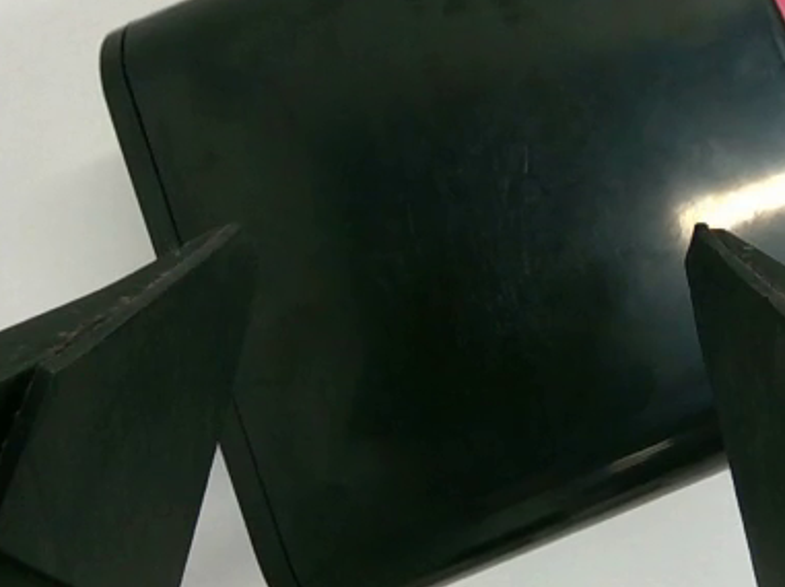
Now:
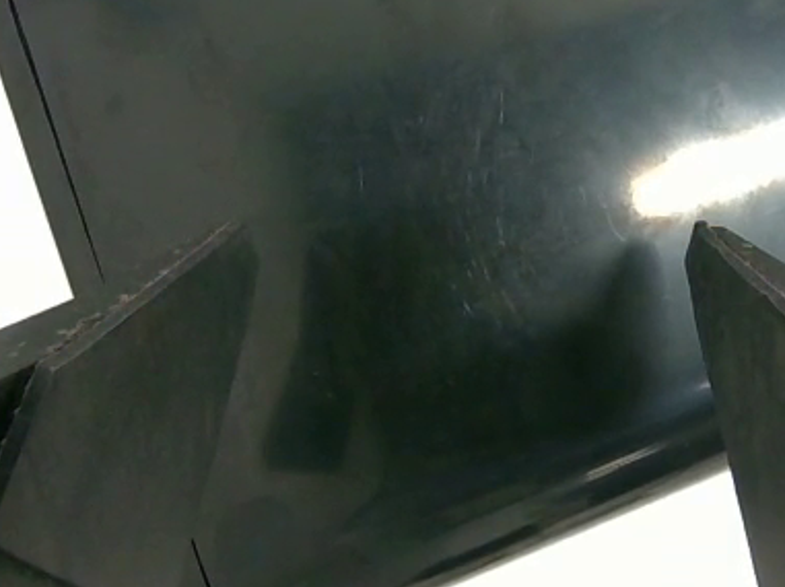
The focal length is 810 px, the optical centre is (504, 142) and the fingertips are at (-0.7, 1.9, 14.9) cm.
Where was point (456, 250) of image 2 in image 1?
[489, 278]
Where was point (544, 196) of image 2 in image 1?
[563, 233]
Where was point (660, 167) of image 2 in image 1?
[660, 209]
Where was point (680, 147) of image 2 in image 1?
[677, 191]
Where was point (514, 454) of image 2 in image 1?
[542, 449]
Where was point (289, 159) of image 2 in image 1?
[351, 204]
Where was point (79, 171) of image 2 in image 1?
[182, 217]
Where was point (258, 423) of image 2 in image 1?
[328, 422]
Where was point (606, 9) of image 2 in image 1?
[613, 75]
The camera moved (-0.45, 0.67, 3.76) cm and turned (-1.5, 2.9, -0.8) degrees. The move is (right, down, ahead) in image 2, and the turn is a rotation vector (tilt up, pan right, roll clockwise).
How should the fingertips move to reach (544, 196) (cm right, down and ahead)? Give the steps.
Match in image 1: (563, 233)
Lens distortion: small
Corrected for the turn = (563, 233) rotated by (1.5, -2.9, 0.8) degrees = (521, 212)
Disparity in x = 521 - 544 = -23 px
Pixels from centre = 521 - 504 = 17 px
Depth = (focal length × move right - pixels from centre × move ahead) / disparity = (810 × (-0.45) - 17 × 3.76) / (-23) = (-364.5 - 63.92) / (-23) = -428.42 / (-23) = 18.6 cm
Right of the camera = (x - centre x) × depth / focal length = (544 - 504) × 18.6 / 810 = 0.9 cm
Down from the camera = (y - centre y) × depth / focal length = (196 - 142) × 18.6 / 810 = 1.2 cm
From the fingertips = (right, down, depth) - fingertips = (0.9, 1.2, 18.6) - (-0.7, 1.9, 14.9) = (1.6, -0.7, 3.7) cm
Between the fingers? no
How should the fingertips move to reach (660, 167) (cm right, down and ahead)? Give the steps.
Match in image 1: (660, 209)
Lens distortion: small
Corrected for the turn = (660, 209) rotated by (1.5, -2.9, 0.8) degrees = (617, 189)
Disparity in x = 617 - 660 = -43 px
Pixels from centre = 617 - 504 = 113 px
Depth = (focal length × move right - pixels from centre × move ahead) / disparity = (810 × (-0.45) - 113 × 3.76) / (-43) = (-364.5 - 424.88) / (-43) = -789.38 / (-43) = 18.4 cm
Right of the camera = (x - centre x) × depth / focal length = (660 - 504) × 18.4 / 810 = 3.5 cm
Down from the camera = (y - centre y) × depth / focal length = (167 - 142) × 18.4 / 810 = 0.6 cm
From the fingertips = (right, down, depth) - fingertips = (3.5, 0.6, 18.4) - (-0.7, 1.9, 14.9) = (4.2, -1.3, 3.5) cm
Between the fingers? no
